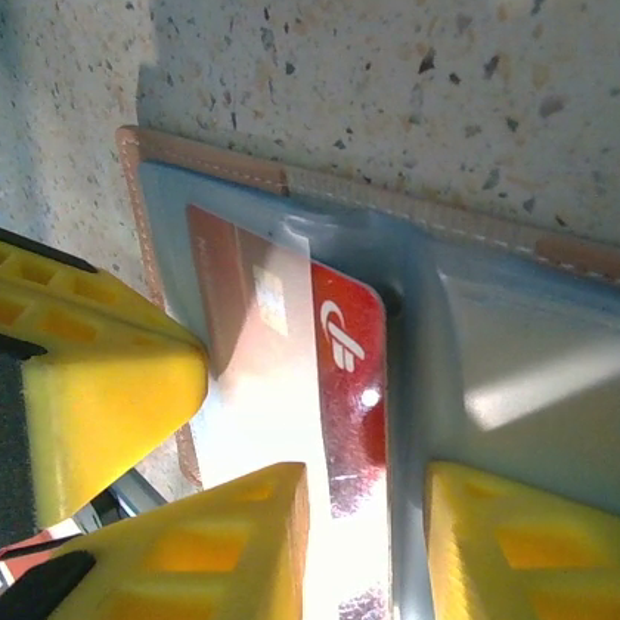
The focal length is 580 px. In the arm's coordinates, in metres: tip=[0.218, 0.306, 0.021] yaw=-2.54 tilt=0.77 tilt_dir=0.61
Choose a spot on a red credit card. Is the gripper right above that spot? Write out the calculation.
Red credit card: at (294, 328)
Going straight down, the gripper lands at: (372, 486)
Gap right in the image ~ -0.018 m
Gap up in the image ~ 0.023 m
Image right, in the arm's axes = (cos(yaw), sin(yaw)) = (cos(-2.54), sin(-2.54)) = (-0.824, -0.566)
Image up, in the arm's axes = (-sin(yaw), cos(yaw)) = (0.566, -0.824)
Move = gap right * image right + gap up * image up = -0.018 * (-0.824, -0.566) + 0.023 * (0.566, -0.824) = (0.028, -0.009) m
Goal = tip + move = (0.218, 0.306) + (0.028, -0.009) = (0.246, 0.297) m
Distance to move = sqrt(0.028**2 + (-0.009)**2) = 0.029 m
Lined up (within 0.02 m)? 0.029 >= 0.02, so no
